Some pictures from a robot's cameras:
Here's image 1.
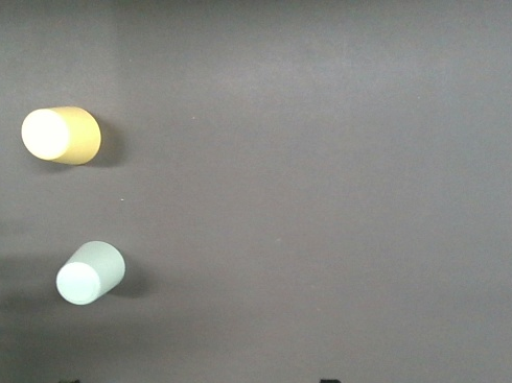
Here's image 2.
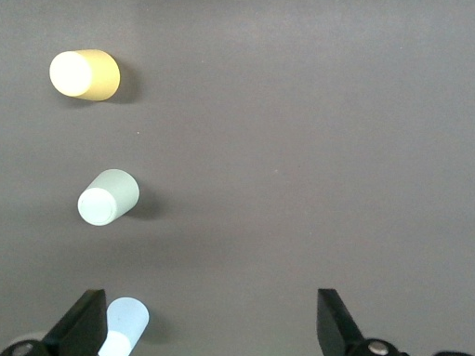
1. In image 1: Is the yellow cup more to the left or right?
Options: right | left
left
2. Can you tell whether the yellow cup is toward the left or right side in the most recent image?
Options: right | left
left
